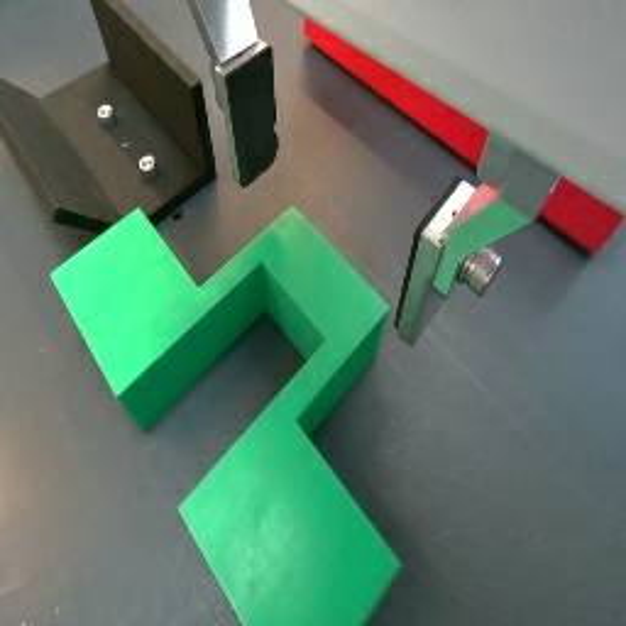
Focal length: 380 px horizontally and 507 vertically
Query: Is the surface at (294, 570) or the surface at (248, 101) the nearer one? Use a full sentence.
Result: Comparing the surface at (294, 570) with the surface at (248, 101), the nearer to the camera is the surface at (294, 570).
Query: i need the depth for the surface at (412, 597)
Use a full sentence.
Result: The range from the camera to the surface at (412, 597) is 14.3 cm.
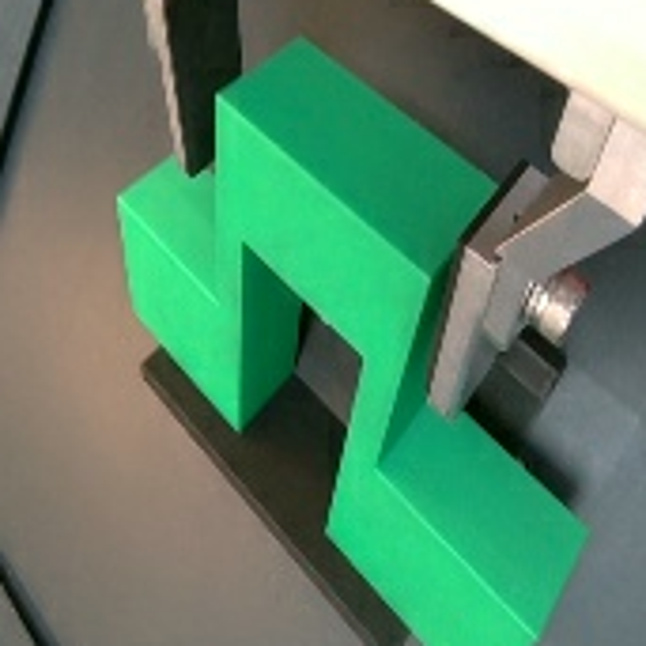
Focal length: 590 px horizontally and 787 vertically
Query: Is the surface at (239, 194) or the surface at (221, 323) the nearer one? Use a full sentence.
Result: Comparing the surface at (239, 194) with the surface at (221, 323), the nearer to the camera is the surface at (239, 194).
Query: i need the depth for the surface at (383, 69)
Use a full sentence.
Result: The range from the camera to the surface at (383, 69) is 21.9 cm.
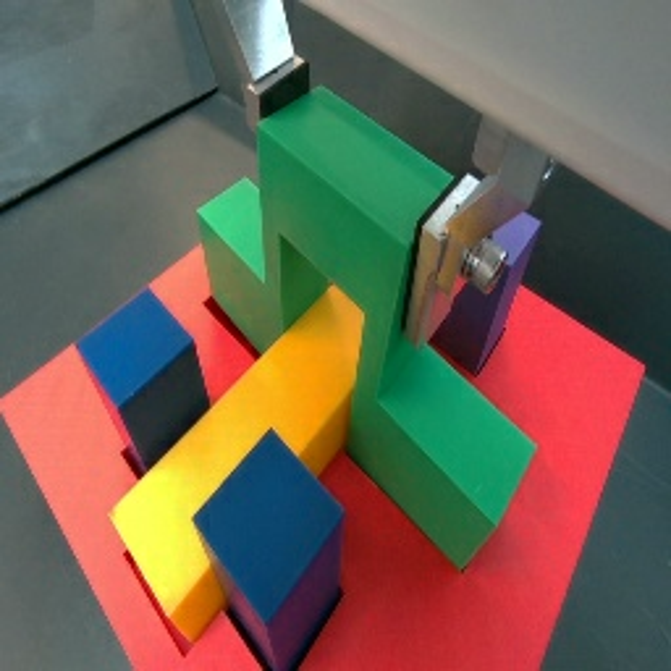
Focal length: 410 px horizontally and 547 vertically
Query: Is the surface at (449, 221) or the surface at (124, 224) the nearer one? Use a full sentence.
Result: Comparing the surface at (449, 221) with the surface at (124, 224), the nearer to the camera is the surface at (449, 221).
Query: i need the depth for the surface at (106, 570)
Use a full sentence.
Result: The range from the camera to the surface at (106, 570) is 15.6 cm.
